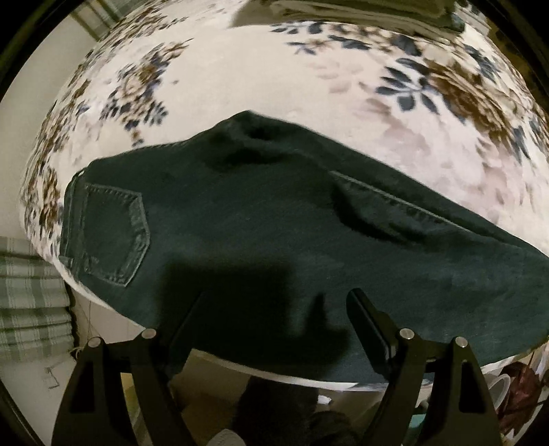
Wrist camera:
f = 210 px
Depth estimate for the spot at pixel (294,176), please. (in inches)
Roughly 6.4 inches.

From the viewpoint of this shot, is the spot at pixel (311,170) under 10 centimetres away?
no

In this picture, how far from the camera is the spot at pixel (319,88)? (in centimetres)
16.7 centimetres or so.

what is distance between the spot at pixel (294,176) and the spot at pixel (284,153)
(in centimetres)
Straight line: 2.2 centimetres.

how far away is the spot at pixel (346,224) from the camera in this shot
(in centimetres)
The depth is 15.3 centimetres.

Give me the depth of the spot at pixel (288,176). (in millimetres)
Roughly 162 millimetres.

